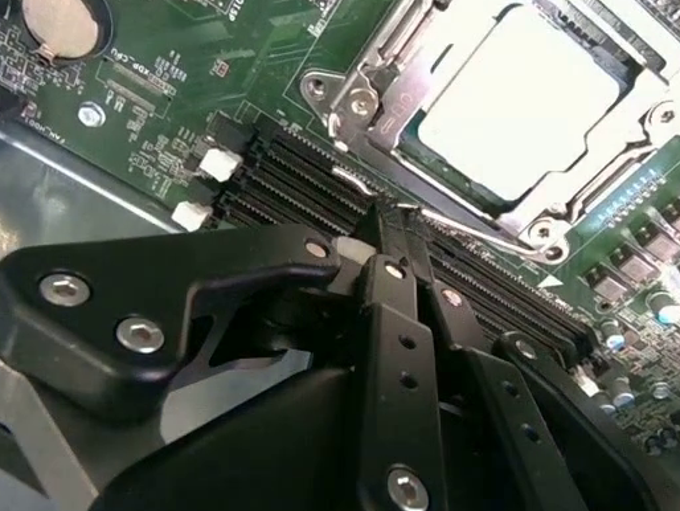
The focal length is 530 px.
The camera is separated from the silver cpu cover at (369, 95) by 14.4 cm.
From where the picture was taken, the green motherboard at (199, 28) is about 14.4 cm away.
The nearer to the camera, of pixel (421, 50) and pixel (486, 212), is pixel (421, 50).
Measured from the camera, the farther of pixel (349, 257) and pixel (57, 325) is pixel (349, 257).
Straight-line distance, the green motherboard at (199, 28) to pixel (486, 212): 9.9 cm.
